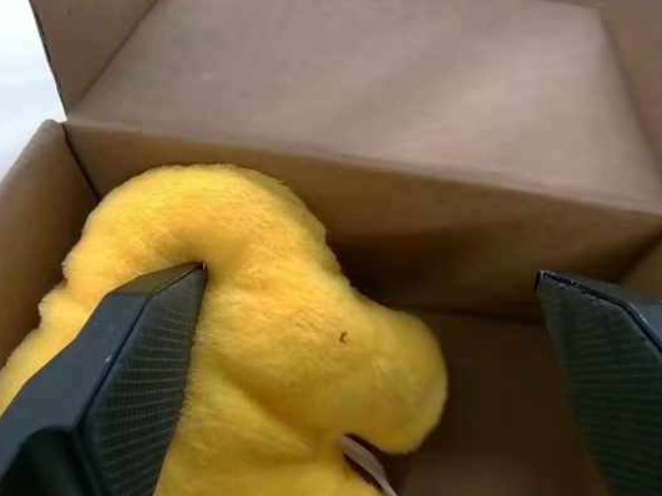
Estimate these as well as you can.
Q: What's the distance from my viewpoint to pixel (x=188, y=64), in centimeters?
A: 14.5 centimeters
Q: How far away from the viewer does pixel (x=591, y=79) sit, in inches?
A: 6.2 inches
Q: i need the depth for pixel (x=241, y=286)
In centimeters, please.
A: 10.0 centimeters
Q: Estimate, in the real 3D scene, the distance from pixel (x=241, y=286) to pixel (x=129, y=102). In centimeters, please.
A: 6.5 centimeters
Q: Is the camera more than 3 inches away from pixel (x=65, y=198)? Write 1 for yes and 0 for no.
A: 1
